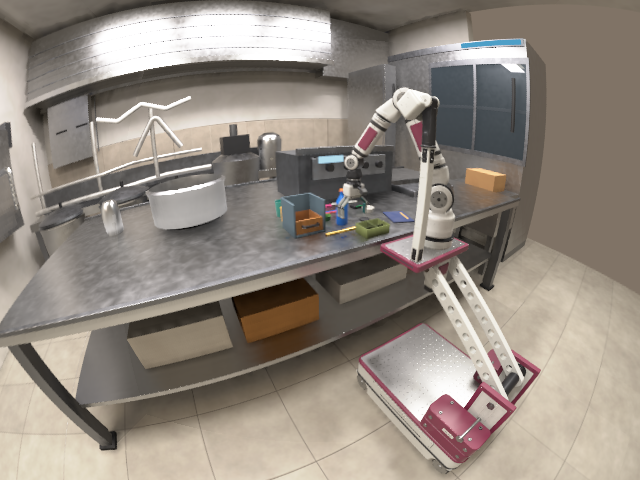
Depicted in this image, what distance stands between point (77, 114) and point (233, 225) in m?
3.60

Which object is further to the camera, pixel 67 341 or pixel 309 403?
pixel 67 341

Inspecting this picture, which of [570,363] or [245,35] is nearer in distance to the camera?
[570,363]

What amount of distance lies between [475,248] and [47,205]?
5.15 m

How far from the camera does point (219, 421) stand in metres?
1.09

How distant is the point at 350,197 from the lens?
1.10 m

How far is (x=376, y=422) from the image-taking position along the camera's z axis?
1109mm

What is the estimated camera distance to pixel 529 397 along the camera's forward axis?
101.8cm

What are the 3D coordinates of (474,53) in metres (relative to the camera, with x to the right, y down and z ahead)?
(1.816, -2.192, 2.078)

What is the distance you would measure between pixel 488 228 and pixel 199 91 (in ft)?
13.94

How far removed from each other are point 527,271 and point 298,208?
281.8 centimetres

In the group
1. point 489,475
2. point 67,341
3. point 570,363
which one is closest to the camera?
point 489,475

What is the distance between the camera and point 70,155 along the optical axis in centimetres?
234.2

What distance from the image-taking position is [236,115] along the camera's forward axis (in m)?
3.63

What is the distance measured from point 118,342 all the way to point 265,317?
3.165 ft

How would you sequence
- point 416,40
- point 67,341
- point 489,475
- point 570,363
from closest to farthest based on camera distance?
point 489,475, point 570,363, point 67,341, point 416,40

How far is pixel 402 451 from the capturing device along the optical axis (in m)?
0.93

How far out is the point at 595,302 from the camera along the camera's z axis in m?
1.60

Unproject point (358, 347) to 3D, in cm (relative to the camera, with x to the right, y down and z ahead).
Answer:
(26.2, 73.0, 163.4)

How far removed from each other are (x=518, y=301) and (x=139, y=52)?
5.17 metres

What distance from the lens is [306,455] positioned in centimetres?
94.8

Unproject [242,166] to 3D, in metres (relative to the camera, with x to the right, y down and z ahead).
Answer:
(-0.877, -0.832, 2.747)

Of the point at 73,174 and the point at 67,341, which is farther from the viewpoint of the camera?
the point at 73,174
